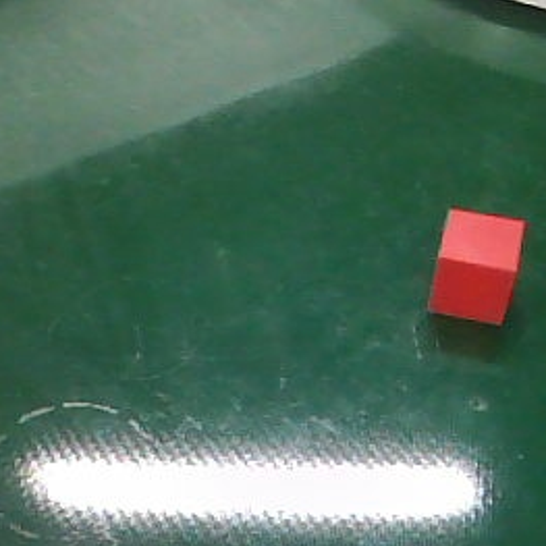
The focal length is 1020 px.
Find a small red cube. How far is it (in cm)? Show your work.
Position in the image: (476, 275)
Edges: (467, 317), (488, 213)
Apparent span = √((488 − 467)² + (317 − 213)²) = 106 px
Real span ≈ 4.8 cm
Depth = focal length × real span ÷ apparent span = 1020 × 4.8 ÷ 106 = 46.2 cm
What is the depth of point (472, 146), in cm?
55.7
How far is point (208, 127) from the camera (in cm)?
56.5
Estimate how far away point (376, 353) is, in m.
0.453
